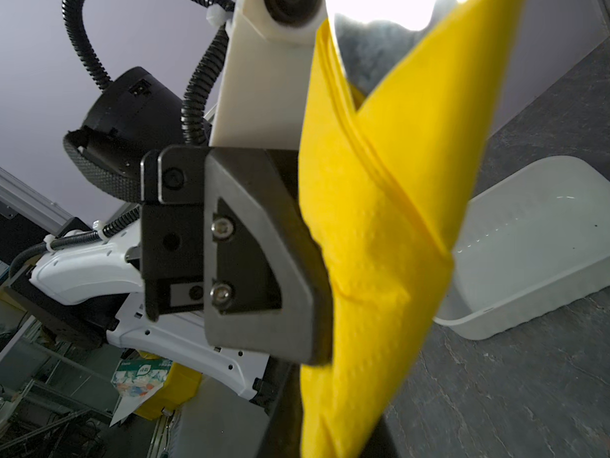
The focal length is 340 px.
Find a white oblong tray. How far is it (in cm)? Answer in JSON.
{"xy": [546, 245], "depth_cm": 44.1}
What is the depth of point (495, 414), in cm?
36.5
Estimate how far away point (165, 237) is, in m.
0.130
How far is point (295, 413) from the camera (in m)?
0.074
